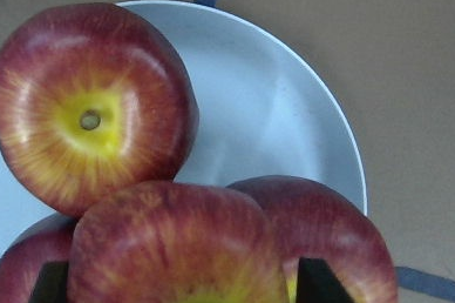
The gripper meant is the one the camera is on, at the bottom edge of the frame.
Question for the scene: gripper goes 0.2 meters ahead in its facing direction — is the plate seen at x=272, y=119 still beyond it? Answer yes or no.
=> no
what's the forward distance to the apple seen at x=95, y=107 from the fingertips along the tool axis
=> 23 millimeters
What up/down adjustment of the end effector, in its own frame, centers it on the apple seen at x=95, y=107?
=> 51 millimeters up
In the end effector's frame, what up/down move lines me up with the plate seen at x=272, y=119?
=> 38 millimeters up
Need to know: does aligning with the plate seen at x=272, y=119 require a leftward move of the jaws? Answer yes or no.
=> no
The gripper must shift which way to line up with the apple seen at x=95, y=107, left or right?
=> left
